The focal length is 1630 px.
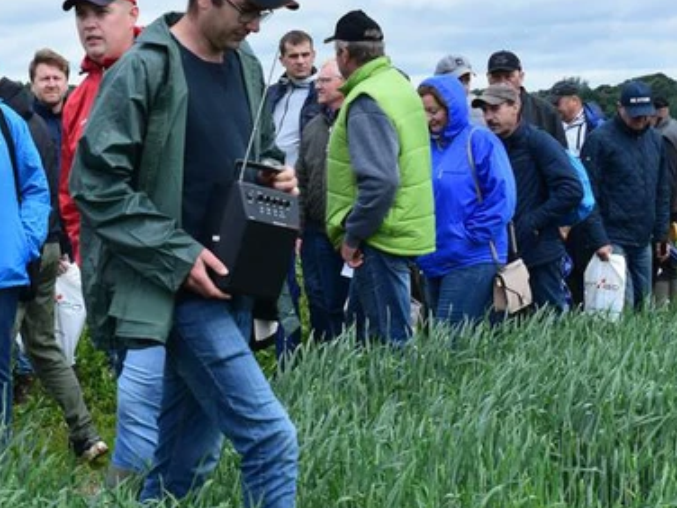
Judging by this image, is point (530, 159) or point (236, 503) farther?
point (530, 159)

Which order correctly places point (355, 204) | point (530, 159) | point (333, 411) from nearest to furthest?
point (333, 411)
point (355, 204)
point (530, 159)

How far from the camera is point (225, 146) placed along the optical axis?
4.83 metres

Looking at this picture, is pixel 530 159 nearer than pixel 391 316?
No

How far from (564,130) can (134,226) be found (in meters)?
6.29

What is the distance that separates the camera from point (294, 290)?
31.5 feet

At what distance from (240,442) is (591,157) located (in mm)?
6829

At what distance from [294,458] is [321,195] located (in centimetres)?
400

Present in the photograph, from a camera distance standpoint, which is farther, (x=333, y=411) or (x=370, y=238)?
(x=370, y=238)

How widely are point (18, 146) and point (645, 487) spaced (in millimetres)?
3044

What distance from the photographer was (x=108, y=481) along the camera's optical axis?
484cm

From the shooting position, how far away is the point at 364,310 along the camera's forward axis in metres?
7.82

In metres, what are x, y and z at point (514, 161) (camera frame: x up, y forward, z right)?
(0.52, 9.36, 0.98)

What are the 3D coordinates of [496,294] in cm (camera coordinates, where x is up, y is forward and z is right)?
(-23, 927, 88)

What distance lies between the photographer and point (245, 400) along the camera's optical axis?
15.3 ft

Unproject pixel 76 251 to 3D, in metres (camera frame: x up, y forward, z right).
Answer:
(0.02, 7.98, -1.29)

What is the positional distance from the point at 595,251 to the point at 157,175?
5.77 meters

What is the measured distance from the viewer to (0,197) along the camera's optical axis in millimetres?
6891

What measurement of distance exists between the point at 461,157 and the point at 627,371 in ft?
5.95

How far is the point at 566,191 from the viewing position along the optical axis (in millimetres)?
9240

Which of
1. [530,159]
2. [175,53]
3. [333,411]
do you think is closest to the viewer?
[175,53]

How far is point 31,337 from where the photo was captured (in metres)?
7.97

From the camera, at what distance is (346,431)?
5.51 m
